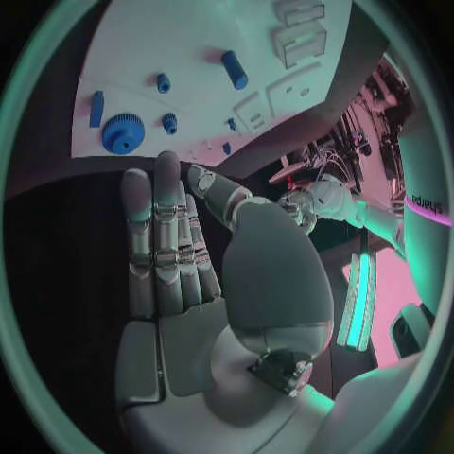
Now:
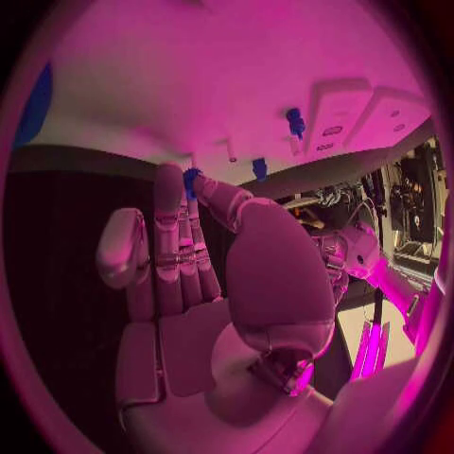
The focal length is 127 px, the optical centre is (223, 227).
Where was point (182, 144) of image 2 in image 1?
[184, 148]
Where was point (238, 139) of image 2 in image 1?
[209, 139]
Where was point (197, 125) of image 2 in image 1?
[190, 139]
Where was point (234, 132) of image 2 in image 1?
[206, 137]
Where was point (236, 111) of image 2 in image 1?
[205, 130]
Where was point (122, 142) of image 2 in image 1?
[159, 153]
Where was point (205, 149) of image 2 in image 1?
[195, 148]
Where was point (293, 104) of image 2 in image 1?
[228, 118]
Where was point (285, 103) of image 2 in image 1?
[224, 119]
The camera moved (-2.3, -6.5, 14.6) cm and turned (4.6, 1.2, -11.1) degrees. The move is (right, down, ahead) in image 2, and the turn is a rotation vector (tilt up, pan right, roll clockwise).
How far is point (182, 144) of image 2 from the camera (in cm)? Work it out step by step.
Same point in image 1: (184, 148)
Lens distortion: too large to triangulate
Depth ≈ 10.8 cm
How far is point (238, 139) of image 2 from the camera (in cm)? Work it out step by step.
Same point in image 1: (209, 139)
Lens distortion: too large to triangulate
Depth ≈ 11.9 cm
